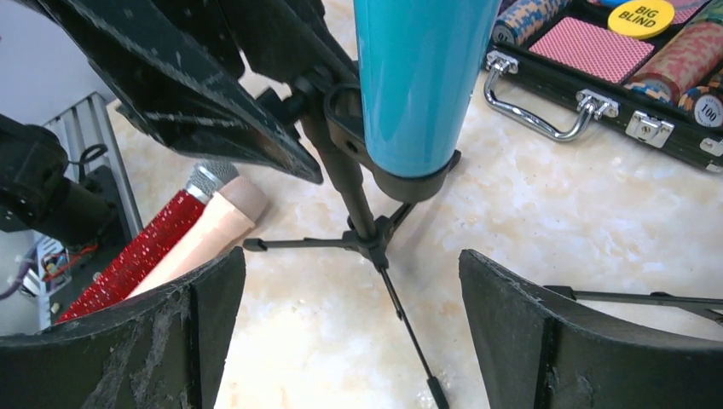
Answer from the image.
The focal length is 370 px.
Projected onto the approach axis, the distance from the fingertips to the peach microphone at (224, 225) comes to 12.9 cm.
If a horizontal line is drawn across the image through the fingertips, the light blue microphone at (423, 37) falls above it.
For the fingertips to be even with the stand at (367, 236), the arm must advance 6.8 cm.
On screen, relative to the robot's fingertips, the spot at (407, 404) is lower.
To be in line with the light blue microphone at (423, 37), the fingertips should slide 1.7 cm right.
